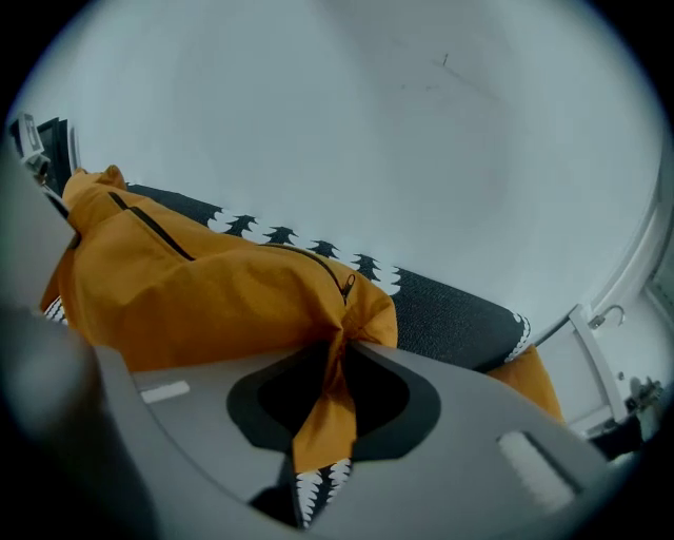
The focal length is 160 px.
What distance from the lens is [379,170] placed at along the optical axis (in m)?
0.187

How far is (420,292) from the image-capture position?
0.245m

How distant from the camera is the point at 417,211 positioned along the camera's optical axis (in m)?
0.210

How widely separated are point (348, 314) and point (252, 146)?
0.838 feet

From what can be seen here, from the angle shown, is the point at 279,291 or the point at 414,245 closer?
the point at 279,291

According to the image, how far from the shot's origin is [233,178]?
0.212 metres

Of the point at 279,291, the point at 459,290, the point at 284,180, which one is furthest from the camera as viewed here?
the point at 459,290

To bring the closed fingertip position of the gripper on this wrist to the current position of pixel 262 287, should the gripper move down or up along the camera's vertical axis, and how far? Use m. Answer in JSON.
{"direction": "up", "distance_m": 0.038}

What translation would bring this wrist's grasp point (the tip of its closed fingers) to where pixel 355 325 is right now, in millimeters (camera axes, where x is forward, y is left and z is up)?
(1, -20, 12)

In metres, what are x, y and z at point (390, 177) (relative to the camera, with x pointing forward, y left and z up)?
(0.190, -0.070, 0.117)

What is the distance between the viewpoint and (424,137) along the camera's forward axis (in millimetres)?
153

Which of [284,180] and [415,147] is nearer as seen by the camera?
[415,147]

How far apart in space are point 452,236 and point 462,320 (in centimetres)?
16.1

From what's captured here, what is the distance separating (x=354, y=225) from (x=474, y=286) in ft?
0.919

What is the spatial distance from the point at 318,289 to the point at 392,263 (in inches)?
7.57

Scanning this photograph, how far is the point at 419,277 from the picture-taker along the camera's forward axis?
26.3 cm

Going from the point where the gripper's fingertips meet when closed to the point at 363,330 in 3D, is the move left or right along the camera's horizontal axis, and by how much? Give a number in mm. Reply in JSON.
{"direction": "right", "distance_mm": 26}

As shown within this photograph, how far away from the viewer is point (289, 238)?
234mm

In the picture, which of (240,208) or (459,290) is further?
(459,290)

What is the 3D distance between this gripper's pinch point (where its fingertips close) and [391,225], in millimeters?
189

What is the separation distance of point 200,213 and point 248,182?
10.6cm

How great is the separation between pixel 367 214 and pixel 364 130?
11.3 cm

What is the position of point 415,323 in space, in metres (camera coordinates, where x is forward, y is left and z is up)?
(0.228, -0.123, -0.089)

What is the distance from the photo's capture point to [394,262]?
10.35 inches

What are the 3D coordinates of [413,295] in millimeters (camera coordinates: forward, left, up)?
(240, -122, -48)

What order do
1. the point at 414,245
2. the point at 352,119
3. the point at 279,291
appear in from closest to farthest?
1. the point at 279,291
2. the point at 352,119
3. the point at 414,245

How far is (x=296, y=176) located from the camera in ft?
0.673
